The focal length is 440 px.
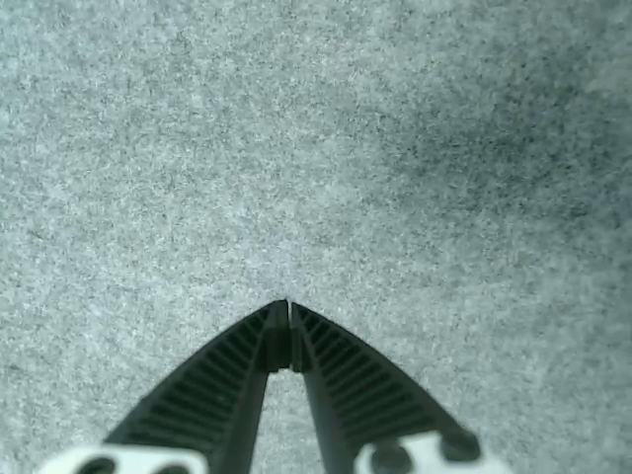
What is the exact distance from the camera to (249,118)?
210 mm

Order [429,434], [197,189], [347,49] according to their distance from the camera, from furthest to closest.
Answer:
1. [197,189]
2. [347,49]
3. [429,434]

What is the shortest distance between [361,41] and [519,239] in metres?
0.11

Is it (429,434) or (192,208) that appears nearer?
(429,434)

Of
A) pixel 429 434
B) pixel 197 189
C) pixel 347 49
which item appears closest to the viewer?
pixel 429 434

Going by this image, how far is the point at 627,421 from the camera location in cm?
20.9

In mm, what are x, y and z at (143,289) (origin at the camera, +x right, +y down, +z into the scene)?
(-89, 27, 234)

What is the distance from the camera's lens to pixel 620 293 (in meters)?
0.20

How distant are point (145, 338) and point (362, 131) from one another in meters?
0.16

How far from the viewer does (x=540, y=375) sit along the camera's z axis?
211mm

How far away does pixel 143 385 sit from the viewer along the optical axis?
0.24 meters

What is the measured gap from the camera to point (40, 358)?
25.1 cm

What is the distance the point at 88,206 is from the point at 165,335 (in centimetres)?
7.7

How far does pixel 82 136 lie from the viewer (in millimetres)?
224

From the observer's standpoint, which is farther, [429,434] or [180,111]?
[180,111]

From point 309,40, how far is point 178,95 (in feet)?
0.22

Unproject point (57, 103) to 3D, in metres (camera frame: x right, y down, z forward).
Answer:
(-0.128, -0.067, 0.223)

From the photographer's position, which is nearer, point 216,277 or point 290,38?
point 290,38

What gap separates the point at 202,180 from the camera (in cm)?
21.9

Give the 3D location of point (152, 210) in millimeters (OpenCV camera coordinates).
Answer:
(-82, -14, 225)

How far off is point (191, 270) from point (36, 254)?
0.09 m

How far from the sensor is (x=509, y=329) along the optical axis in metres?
0.21

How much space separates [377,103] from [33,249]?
19.5 centimetres
